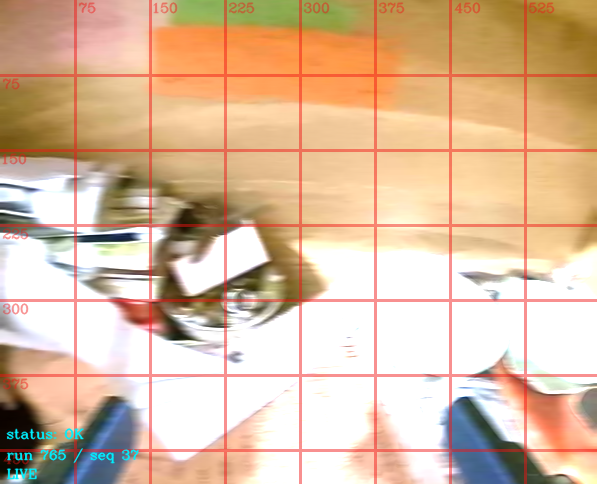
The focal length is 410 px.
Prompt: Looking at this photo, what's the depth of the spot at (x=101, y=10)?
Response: 26.0 centimetres

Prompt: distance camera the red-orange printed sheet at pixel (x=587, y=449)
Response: 26.8 centimetres

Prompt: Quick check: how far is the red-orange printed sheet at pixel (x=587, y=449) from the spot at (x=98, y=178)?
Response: 47.3 centimetres

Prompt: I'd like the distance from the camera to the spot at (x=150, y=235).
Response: 27.5 centimetres

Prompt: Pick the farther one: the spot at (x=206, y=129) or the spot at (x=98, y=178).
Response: The spot at (x=206, y=129)

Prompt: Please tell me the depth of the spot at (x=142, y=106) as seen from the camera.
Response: 31.3 centimetres

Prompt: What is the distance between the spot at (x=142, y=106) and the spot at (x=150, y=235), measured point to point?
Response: 12.1 centimetres

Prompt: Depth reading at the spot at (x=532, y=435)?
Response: 28.8 centimetres

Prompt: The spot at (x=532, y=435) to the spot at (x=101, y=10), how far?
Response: 51.6 centimetres

